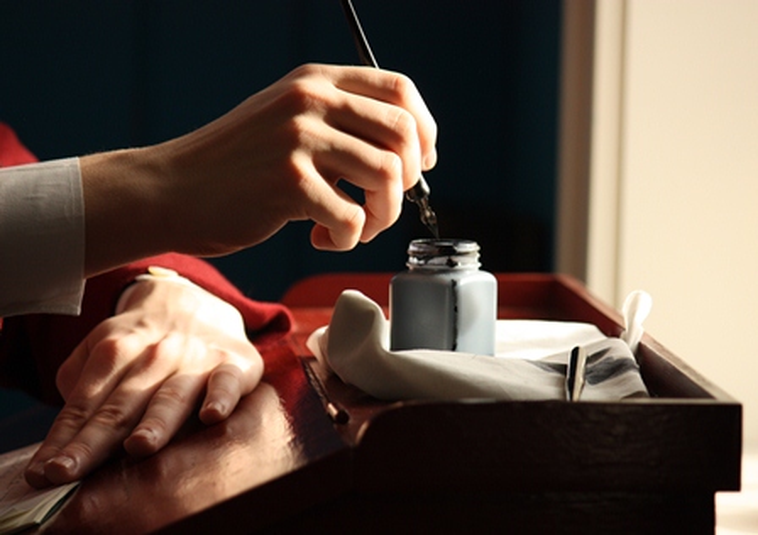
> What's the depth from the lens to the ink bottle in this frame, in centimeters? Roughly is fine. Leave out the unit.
81
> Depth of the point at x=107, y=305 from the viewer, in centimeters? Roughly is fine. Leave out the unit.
102
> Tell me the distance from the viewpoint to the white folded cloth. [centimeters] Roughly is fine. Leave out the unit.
73
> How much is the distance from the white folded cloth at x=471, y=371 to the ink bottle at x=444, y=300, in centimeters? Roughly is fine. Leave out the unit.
9
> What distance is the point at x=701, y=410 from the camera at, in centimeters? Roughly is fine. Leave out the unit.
65
